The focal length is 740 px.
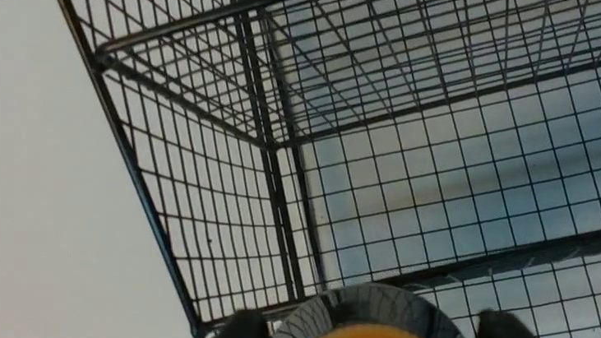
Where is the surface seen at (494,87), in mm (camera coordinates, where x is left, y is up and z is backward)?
(-96, 40, -362)

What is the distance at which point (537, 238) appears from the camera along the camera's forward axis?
347mm

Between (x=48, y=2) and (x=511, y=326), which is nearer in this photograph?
(x=511, y=326)

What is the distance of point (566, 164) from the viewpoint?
349mm

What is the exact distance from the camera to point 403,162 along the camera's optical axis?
0.368 meters

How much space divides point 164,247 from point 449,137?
188mm

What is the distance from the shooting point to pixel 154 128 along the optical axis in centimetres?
40.5

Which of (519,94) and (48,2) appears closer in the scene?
(519,94)

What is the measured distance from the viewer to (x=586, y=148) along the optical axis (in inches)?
13.68

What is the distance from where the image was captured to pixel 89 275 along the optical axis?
39.8 centimetres

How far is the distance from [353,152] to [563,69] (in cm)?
11.1

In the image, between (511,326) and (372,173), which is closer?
(511,326)

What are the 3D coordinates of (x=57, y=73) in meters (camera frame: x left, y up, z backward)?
(0.132, 0.052, -0.420)

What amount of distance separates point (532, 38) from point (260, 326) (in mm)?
292

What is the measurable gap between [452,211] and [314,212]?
69mm

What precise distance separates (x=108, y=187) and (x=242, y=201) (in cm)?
7.3

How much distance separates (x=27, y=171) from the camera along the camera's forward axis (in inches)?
16.34

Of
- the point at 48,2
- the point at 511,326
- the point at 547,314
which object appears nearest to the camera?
the point at 511,326

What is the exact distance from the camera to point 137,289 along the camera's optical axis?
391 mm

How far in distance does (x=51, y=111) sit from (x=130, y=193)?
0.215ft

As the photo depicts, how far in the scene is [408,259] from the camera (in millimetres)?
359

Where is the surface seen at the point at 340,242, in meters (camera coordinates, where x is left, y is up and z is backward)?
(-0.020, -0.037, -0.368)

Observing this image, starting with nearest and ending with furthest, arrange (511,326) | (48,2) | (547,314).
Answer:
(511,326), (547,314), (48,2)
